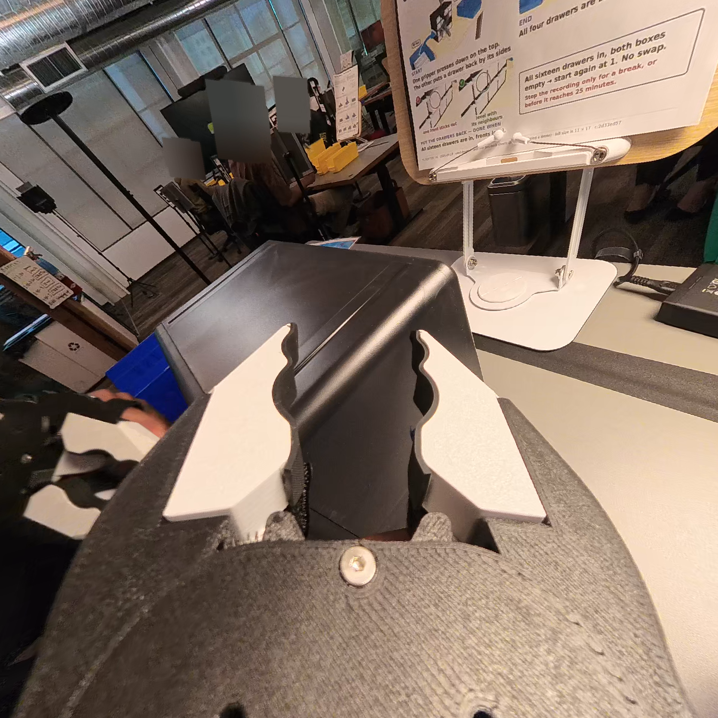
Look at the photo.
**Tell me whether point (165, 619) is closer to the camera than point (49, 401).**
Yes

**Compare the depth of point (475, 281) and point (370, 326); which is closer to the camera?**
Point (370, 326)

**whats closer to the camera point (276, 484) or point (505, 347)**
Point (276, 484)

**I'd like the distance from the camera to point (498, 159).**
34.6 cm

